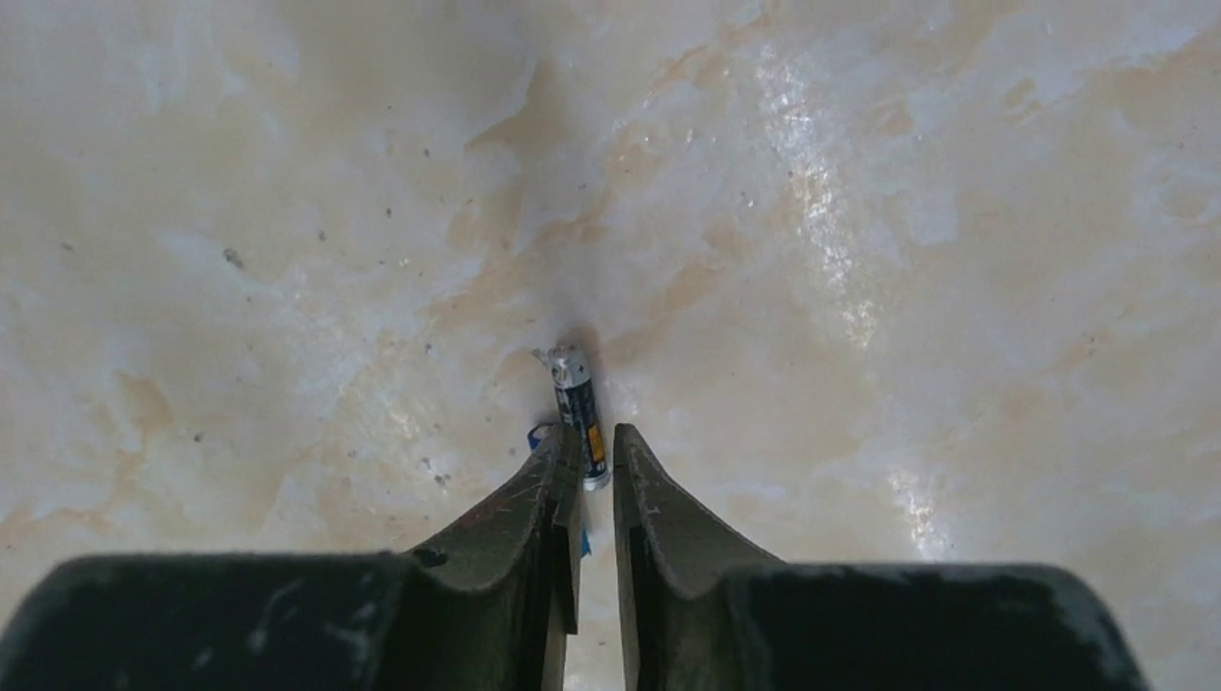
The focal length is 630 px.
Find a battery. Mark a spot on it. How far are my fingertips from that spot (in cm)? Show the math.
Where the fingertips would meet: at (594, 435), depth ≈ 14.9 cm
Battery: at (566, 360), depth ≈ 16.7 cm
Ahead = object depth - fingertip depth = 16.7 - 14.9 = 1.8 cm
Right of the fingertips ≈ -0.8 cm
Down from the fingertips ≈ -1.8 cm
Distance = √(ahead² + right² + down²) = √(1.8² + (-0.8)² + (-1.8)²) = 2.7 cm
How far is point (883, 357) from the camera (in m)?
0.167
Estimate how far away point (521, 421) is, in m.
0.179
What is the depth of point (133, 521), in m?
0.198
